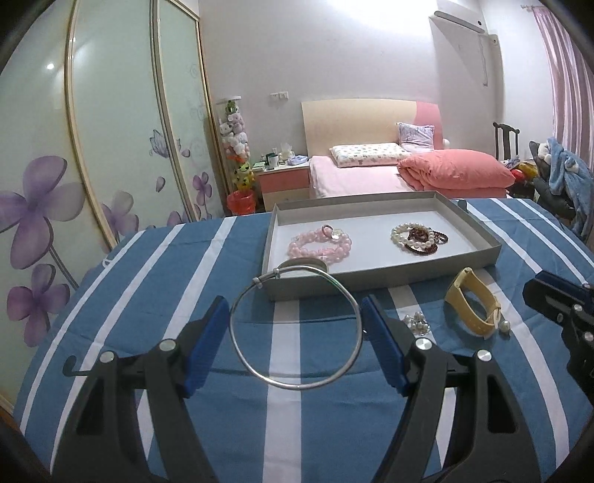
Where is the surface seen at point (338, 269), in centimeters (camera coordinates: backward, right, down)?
(-28.5, 5.3, 3.4)

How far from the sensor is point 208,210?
1834 mm

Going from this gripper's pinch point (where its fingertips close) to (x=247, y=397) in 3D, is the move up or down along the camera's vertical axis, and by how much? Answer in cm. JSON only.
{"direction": "down", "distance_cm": 9.6}

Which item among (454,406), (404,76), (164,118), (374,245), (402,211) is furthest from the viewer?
(404,76)

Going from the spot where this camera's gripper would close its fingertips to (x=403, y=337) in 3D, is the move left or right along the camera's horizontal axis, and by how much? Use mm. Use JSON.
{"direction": "right", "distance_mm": 42}

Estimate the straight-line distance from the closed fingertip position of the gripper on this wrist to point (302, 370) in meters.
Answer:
0.090

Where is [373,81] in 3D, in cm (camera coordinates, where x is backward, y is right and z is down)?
(-173.2, 75.0, -157.5)

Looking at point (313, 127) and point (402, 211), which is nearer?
point (402, 211)

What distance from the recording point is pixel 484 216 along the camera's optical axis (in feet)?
1.156

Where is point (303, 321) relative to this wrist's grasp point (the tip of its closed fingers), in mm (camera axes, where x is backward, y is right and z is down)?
(-95, 8, 46)

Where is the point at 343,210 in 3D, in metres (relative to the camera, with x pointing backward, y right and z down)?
(-0.406, 0.085, -0.058)

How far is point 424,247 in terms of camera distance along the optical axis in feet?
0.937

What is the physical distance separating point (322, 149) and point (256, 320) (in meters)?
2.074

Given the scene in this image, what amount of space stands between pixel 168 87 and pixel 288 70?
1136mm

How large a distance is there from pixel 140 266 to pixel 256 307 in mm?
267

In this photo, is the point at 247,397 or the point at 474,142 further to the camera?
the point at 474,142

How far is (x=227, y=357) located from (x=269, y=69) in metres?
2.310

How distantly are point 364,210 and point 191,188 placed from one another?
4.875ft

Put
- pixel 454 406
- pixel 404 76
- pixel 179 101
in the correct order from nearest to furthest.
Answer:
pixel 454 406 < pixel 179 101 < pixel 404 76

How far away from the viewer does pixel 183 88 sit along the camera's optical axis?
1.333 meters

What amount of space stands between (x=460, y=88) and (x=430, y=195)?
2.624 metres

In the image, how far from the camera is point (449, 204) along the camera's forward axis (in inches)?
13.77

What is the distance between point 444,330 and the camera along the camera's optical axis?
18.1 cm

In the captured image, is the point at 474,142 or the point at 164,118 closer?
the point at 164,118

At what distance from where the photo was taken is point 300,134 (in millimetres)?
2036

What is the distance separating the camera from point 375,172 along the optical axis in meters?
1.577

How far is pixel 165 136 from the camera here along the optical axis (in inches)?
47.04
